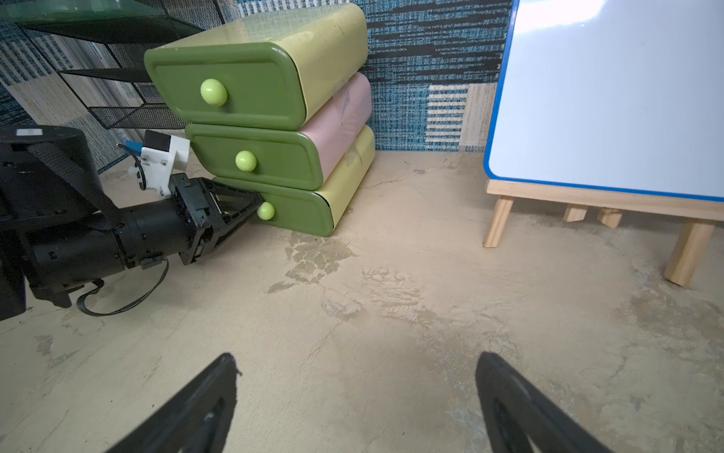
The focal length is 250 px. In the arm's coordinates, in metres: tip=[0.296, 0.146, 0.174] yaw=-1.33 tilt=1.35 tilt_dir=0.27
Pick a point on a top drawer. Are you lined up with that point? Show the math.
Top drawer: at (270, 63)
Where the gripper would land if lowered straight down: below the picture
Offset right in the picture ~ -0.077 m
Offset up in the picture ~ 0.226 m
Picture right, in the arm's axes = (cos(yaw), sin(yaw)) = (cos(-1.33), sin(-1.33)) = (0.238, -0.971)
Picture up, in the arm's axes = (-sin(yaw), cos(yaw)) = (0.971, 0.238)
Move = offset right * picture right + offset up * picture up = -0.077 * (0.238, -0.971) + 0.226 * (0.971, 0.238) = (0.201, 0.129) m
New position = tip + move = (0.296, 0.146) + (0.201, 0.129) = (0.497, 0.275) m
Length of the move = sqrt(0.201**2 + 0.129**2) = 0.239 m
Lined up (within 0.02 m)? 0.239 >= 0.02, so no
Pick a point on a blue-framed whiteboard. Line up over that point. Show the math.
Blue-framed whiteboard: at (609, 107)
Where the gripper would land if lowered straight down: below the picture
Offset right in the picture ~ 0.236 m
Offset up in the picture ~ 0.212 m
Picture right, in the arm's axes = (cos(yaw), sin(yaw)) = (cos(-1.33), sin(-1.33)) = (0.238, -0.971)
Picture up, in the arm's axes = (-sin(yaw), cos(yaw)) = (0.971, 0.238)
Move = offset right * picture right + offset up * picture up = 0.236 * (0.238, -0.971) + 0.212 * (0.971, 0.238) = (0.262, -0.179) m
New position = tip + move = (0.296, 0.146) + (0.262, -0.179) = (0.558, -0.033) m
Length of the move = sqrt(0.262**2 + (-0.179)**2) = 0.317 m
Lined up to begin with (within 0.02 m)? 0.317 >= 0.02, so no
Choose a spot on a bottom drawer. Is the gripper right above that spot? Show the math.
Bottom drawer: at (310, 213)
Where the gripper would land if lowered straight down: below the picture
Offset right in the picture ~ -0.079 m
Offset up in the picture ~ 0.237 m
Picture right, in the arm's axes = (cos(yaw), sin(yaw)) = (cos(-1.33), sin(-1.33)) = (0.238, -0.971)
Picture up, in the arm's axes = (-sin(yaw), cos(yaw)) = (0.971, 0.238)
Move = offset right * picture right + offset up * picture up = -0.079 * (0.238, -0.971) + 0.237 * (0.971, 0.238) = (0.211, 0.133) m
New position = tip + move = (0.296, 0.146) + (0.211, 0.133) = (0.507, 0.279) m
Length of the move = sqrt(0.211**2 + 0.133**2) = 0.249 m
Lined up (within 0.02 m)? 0.249 >= 0.02, so no
